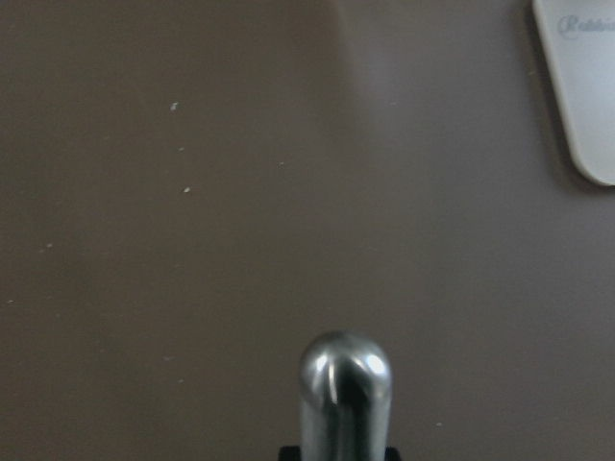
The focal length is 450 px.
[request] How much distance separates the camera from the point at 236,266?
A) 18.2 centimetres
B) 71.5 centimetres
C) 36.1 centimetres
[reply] C
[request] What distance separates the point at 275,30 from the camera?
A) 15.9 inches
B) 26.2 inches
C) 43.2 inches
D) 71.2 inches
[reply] A
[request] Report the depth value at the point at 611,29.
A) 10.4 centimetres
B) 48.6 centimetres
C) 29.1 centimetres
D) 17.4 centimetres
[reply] B
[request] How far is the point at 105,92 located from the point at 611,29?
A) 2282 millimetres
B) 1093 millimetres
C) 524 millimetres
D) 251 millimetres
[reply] C
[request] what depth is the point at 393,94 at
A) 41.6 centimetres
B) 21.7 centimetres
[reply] A
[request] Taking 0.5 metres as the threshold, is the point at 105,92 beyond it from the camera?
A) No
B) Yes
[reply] A
